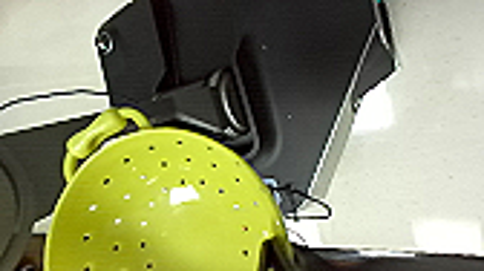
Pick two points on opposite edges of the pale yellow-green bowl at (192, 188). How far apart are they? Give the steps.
Physical span ≈ 11.0 cm
Edge pixels: (64, 188), (269, 188)
Apparent span = 269 − 64 = 205 px
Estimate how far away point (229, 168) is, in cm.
14.6
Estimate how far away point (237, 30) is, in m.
0.48
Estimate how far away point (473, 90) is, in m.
0.59
